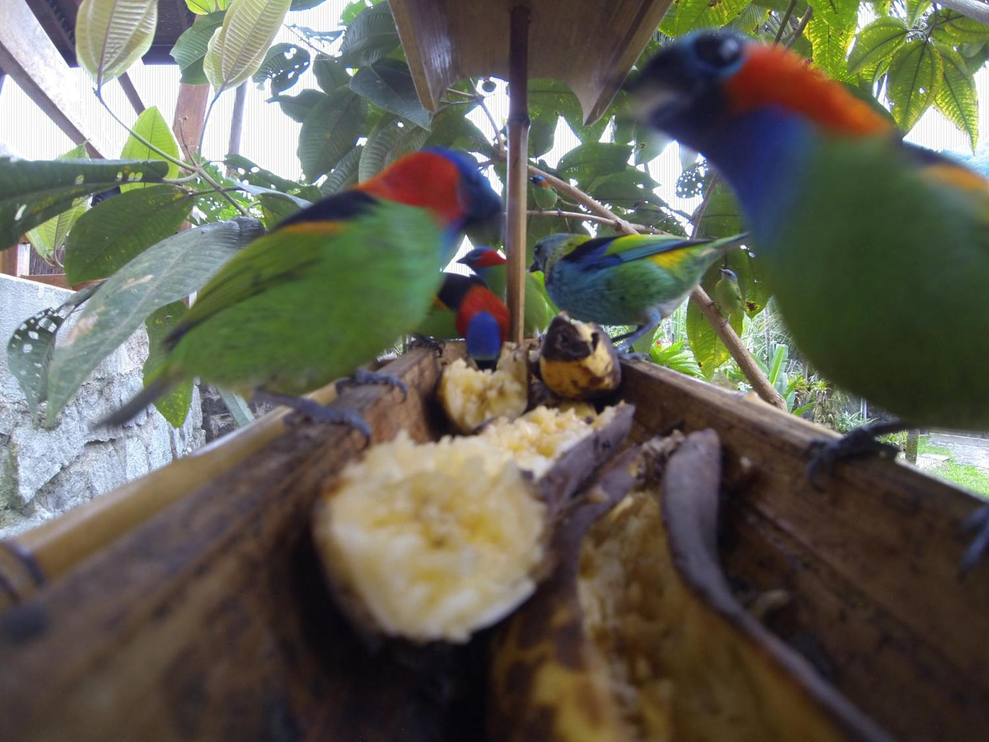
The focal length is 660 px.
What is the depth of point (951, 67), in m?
0.413
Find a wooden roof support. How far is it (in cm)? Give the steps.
Position in the image: (516, 165)
Opposite edges: (513, 340), (519, 5)
Apparent size = √((519 - 513)² + (340 - 5)²) = 335 px
Physical size ≈ 17.2 cm
Depth = focal length · physical size / apparent size = 660 · 17.2 / 335 = 33.9 cm
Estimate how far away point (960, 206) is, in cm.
16.5
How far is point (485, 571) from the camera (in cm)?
10.7
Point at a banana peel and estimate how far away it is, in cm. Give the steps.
Position in the image: (577, 359)
Opposite edges: (548, 329), (609, 391)
Apparent size = √((609 - 548)² + (391 - 329)²) = 87 px
Physical size ≈ 3.2 cm
Depth = focal length · physical size / apparent size = 660 · 3.2 / 87 = 24.3 cm
